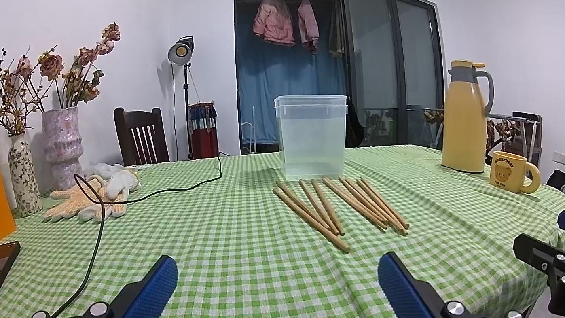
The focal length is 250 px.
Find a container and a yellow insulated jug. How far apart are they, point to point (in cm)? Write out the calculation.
Container: at (312, 122), depth ≈ 48.8 cm
Yellow insulated jug: at (464, 110), depth ≈ 49.6 cm
Difference in the image plane ≈ 43.3 cm
Depth difference = 49.6 − 48.8 = 0.8 cm
Total distance = √(difference in the image plane² + depth difference²) = √(43.3² + 0.8²) = 43.3 cm
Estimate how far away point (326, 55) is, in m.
3.10
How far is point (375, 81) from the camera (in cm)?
227.5
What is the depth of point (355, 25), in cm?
206.9
